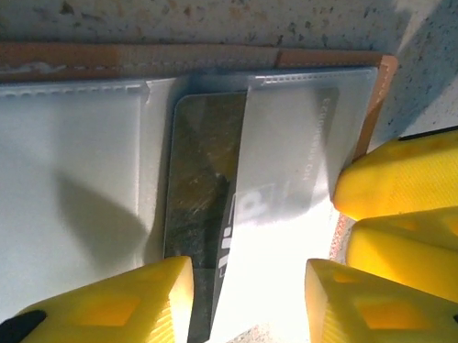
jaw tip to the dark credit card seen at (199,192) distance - 2.5 cm
